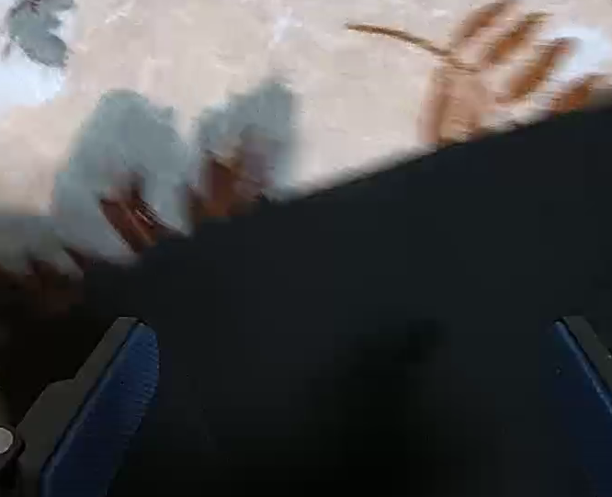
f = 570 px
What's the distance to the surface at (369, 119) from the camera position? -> About 19.1 cm from the camera.
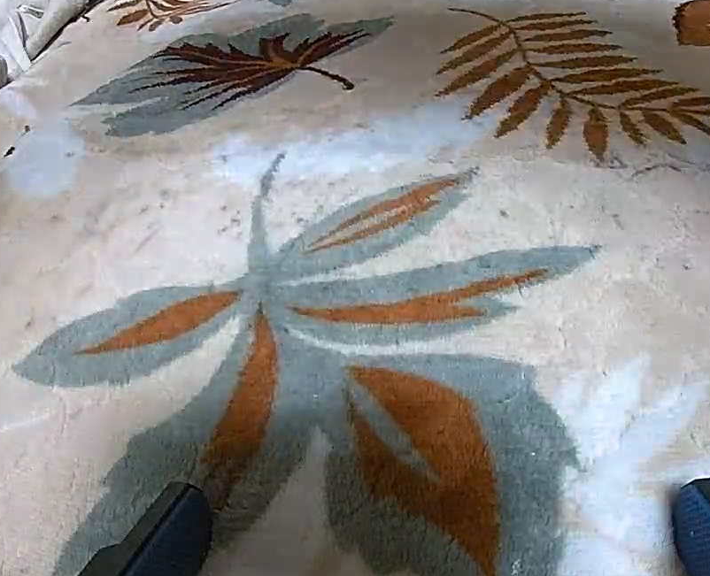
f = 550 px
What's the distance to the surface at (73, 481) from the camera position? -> About 11.6 cm from the camera.
